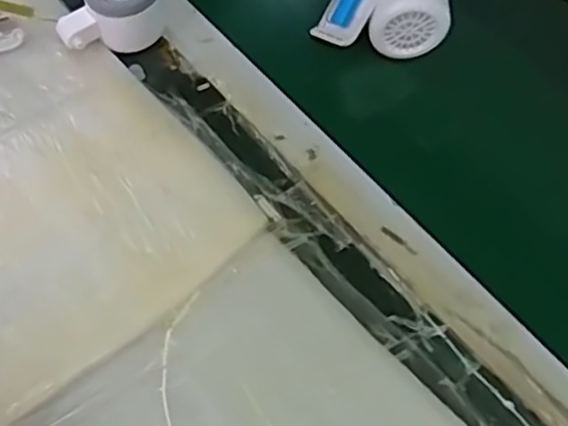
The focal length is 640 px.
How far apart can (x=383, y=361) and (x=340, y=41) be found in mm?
267

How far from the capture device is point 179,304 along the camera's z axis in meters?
0.385

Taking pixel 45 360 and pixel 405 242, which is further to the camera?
pixel 405 242

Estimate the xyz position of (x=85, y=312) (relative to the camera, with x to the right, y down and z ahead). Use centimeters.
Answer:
(-11.7, 5.9, 36.2)

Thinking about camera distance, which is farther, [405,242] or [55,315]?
[405,242]

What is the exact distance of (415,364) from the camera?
0.409m

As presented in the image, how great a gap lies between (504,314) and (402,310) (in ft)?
0.209

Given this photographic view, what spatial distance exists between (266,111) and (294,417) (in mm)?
227

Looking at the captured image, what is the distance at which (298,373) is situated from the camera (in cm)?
38.7

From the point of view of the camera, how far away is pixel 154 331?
1.220 ft

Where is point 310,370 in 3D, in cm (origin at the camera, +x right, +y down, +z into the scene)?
(1.4, 9.4, 38.9)

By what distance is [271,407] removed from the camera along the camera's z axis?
1.225ft

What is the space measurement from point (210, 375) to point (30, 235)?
140mm

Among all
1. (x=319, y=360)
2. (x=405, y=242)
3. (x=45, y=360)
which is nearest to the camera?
(x=45, y=360)

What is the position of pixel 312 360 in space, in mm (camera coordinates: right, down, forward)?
(15, 89, 392)

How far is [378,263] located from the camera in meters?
0.444

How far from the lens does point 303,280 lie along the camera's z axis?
0.418m

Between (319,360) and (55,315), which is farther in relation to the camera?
(319,360)

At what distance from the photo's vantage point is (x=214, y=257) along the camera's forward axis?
405 mm

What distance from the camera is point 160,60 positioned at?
1.630 feet

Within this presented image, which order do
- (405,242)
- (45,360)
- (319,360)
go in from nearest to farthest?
(45,360) → (319,360) → (405,242)

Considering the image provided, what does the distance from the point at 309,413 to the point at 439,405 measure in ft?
0.248

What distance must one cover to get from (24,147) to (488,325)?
0.320 metres
